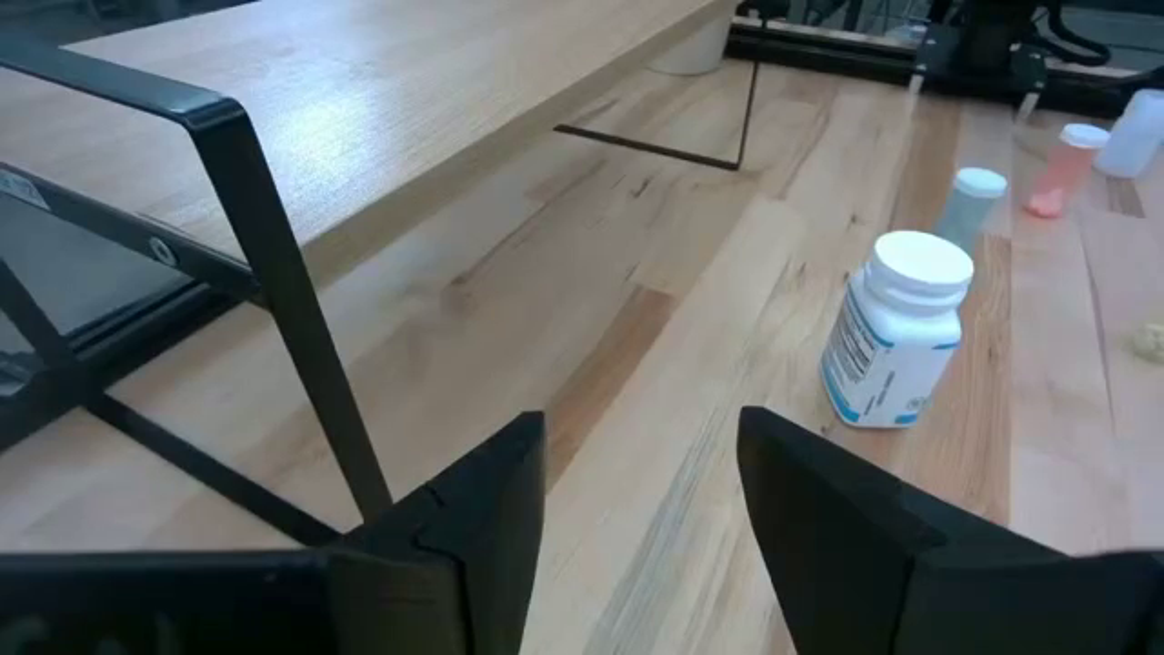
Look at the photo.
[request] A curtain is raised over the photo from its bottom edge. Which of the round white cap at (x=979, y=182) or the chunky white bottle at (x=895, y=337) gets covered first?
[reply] the chunky white bottle
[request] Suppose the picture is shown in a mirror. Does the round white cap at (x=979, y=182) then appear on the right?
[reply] no
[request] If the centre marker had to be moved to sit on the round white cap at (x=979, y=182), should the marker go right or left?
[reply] right
